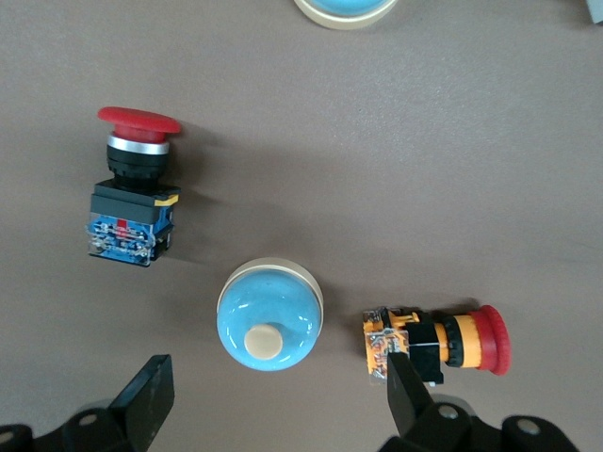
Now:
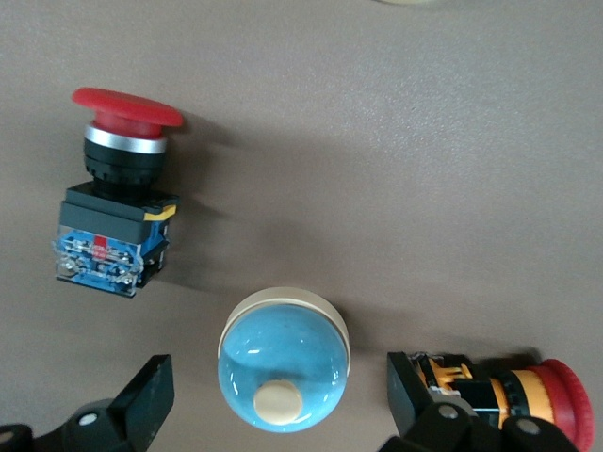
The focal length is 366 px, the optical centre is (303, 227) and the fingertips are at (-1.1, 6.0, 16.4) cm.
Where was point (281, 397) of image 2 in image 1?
[266, 339]
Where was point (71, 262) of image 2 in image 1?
[99, 241]
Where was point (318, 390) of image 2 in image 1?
[296, 335]
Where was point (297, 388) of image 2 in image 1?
[278, 331]
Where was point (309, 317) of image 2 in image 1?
[288, 279]
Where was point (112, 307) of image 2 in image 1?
[132, 277]
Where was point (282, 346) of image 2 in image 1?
[267, 300]
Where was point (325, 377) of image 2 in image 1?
[301, 325]
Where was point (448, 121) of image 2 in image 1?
[389, 118]
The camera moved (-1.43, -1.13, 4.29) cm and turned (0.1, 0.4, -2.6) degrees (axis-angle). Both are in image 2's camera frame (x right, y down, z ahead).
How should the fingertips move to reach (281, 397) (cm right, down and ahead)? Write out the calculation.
Same point in image 1: (266, 339)
Lens distortion: small
Without the rotation = (266, 339) rotated by (-0.1, -0.4, 2.6) degrees = (258, 338)
Shift in y = 338 - 397 = -59 px
Pixels from centre = 338 - 227 = 111 px
Depth = (focal length × move down - pixels from centre × move ahead) / shift = (366 × (-1.13) - 111 × 4.29) / (-59) = (-413.58 - 476.19) / (-59) = -889.77 / (-59) = 15.1 cm
Right of the camera = (x - centre x) × depth / focal length = (281 - 303) × 15.1 / 366 = -0.9 cm
Down from the camera = (y - centre y) × depth / focal length = (397 - 227) × 15.1 / 366 = 7.0 cm
From the fingertips = (right, down, depth) - fingertips = (-0.9, 7.0, 15.1) - (-1.1, 6.0, 16.4) = (0.2, 1.0, -1.3) cm
If I closed now, would that point be between the fingertips? yes
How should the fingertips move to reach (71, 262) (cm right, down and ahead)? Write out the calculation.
Same point in image 1: (99, 241)
Lens distortion: small
Without the rotation = (99, 241) rotated by (-0.1, -0.4, 2.6) degrees = (95, 232)
Shift in y = 232 - 262 = -30 px
Pixels from centre = 232 - 227 = 5 px
Depth = (focal length × move down - pixels from centre × move ahead) / shift = (366 × (-1.13) - 5 × 4.29) / (-30) = (-413.58 - 21.45) / (-30) = -435.03 / (-30) = 14.5 cm
Right of the camera = (x - centre x) × depth / focal length = (71 - 303) × 14.5 / 366 = -9.2 cm
Down from the camera = (y - centre y) × depth / focal length = (262 - 227) × 14.5 / 366 = 1.4 cm
From the fingertips = (right, down, depth) - fingertips = (-9.2, 1.4, 14.5) - (-1.1, 6.0, 16.4) = (-8.1, -4.6, -1.9) cm
If I closed now, would that point be between the fingertips? no
